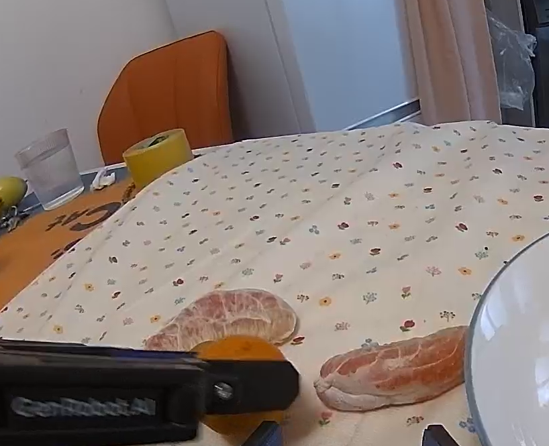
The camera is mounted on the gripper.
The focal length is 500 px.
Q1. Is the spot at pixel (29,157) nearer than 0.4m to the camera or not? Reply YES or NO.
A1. NO

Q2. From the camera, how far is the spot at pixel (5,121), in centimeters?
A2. Around 118.6cm.

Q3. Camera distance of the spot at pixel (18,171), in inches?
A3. I'd estimate 48.2in.

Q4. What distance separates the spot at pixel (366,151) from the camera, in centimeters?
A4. About 47.8cm from the camera.

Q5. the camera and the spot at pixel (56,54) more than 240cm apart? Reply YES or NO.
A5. NO

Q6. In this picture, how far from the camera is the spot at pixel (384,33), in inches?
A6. I'd estimate 43.2in.

